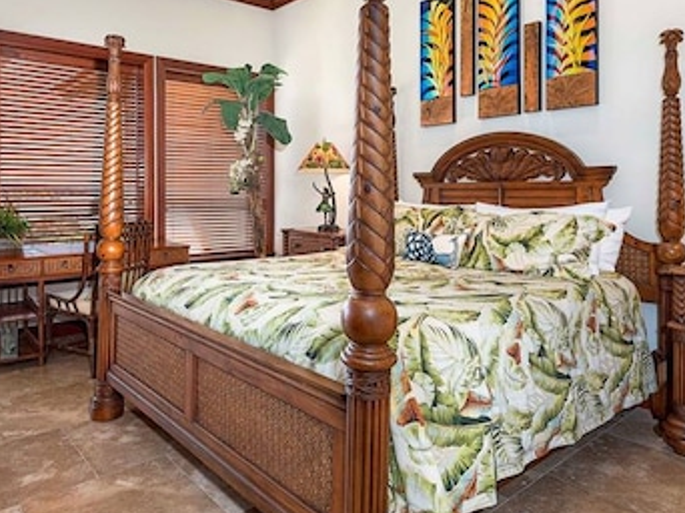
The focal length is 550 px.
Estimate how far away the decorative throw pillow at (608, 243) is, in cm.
285.7
